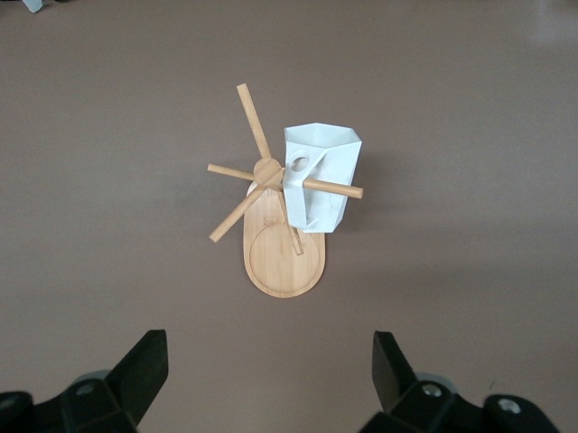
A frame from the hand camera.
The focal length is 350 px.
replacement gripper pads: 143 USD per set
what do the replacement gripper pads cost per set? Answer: 143 USD
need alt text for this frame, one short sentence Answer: A pale angular mug hangs on a wooden peg stand, with black gripper fingers in the foreground.
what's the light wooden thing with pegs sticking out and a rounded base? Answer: a wooden mug rack
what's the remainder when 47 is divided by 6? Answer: 5
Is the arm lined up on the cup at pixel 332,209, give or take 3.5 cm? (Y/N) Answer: N
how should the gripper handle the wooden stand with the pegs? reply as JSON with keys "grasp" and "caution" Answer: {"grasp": "close on the central post or the edge of the base", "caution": "don't pull on the pegs or tip it while something is hanging on it"}
